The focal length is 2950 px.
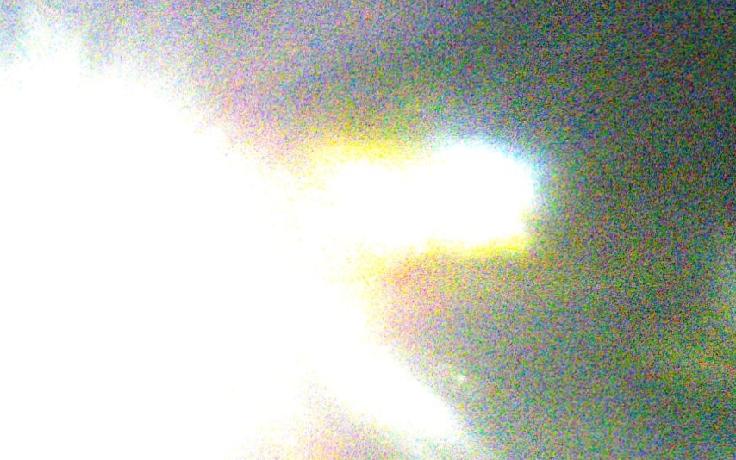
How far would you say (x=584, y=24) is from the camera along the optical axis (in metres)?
63.1

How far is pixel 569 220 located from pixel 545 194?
8.00 metres

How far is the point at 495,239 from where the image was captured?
71340 mm

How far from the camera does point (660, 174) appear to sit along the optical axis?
63.2 meters

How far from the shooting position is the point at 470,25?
63387 millimetres

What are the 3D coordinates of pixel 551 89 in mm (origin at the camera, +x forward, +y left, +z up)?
(63234, -3890, 2974)

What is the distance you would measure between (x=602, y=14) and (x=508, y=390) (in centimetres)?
819

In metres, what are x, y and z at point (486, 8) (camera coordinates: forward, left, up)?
(71.37, -2.85, 5.30)

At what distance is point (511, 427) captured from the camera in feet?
234

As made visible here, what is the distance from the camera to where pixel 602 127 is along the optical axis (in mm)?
63220

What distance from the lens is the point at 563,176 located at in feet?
234

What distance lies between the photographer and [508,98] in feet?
208

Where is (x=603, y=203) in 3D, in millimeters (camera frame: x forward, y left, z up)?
(63216, -5008, 561)

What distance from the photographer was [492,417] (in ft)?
234
